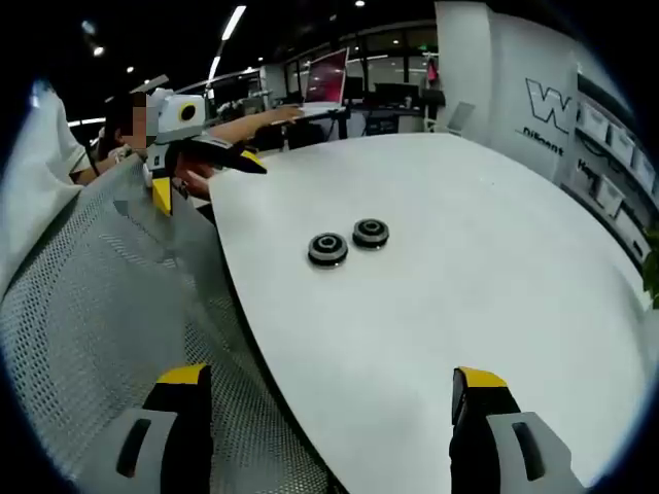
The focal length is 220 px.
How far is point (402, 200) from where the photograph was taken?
0.342m

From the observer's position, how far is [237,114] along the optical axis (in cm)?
283.8

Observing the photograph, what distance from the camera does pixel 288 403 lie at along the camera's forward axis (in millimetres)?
137

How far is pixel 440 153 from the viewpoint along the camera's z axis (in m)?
0.583

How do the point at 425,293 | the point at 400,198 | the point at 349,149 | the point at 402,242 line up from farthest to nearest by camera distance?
the point at 349,149
the point at 400,198
the point at 402,242
the point at 425,293

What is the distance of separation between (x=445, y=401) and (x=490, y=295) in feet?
0.432

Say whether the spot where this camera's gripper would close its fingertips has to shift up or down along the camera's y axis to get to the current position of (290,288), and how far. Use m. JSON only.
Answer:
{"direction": "up", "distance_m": 0.035}

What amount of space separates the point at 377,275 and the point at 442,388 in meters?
0.131

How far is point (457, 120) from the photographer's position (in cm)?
163.8

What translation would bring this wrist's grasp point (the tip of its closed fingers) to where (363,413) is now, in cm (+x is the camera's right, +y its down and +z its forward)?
(1.9, 4.8, 0.4)

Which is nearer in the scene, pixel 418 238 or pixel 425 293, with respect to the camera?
pixel 425 293

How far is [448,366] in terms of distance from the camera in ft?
0.486

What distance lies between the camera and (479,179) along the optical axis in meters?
0.438

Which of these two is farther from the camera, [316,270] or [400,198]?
[400,198]

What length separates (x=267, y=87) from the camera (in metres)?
3.459

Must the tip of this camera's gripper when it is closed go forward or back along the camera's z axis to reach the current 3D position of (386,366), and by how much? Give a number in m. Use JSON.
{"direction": "forward", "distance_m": 0.030}

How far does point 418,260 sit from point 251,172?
0.251 meters

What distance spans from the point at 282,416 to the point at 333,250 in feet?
0.555

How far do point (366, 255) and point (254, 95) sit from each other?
170.86 inches

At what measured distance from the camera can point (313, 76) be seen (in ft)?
2.227

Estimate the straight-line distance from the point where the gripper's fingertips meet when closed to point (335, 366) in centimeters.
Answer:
4.0

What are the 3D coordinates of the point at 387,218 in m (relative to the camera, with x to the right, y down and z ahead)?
(0.079, -0.063, 0.302)

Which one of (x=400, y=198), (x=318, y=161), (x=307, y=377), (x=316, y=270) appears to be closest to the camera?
(x=307, y=377)

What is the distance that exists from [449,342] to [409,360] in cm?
4.3

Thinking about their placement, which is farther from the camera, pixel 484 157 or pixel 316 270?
pixel 484 157

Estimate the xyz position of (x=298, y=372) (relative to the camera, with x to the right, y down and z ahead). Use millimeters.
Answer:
(-27, 87, 156)

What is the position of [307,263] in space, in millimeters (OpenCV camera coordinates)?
(-28, 2, 244)
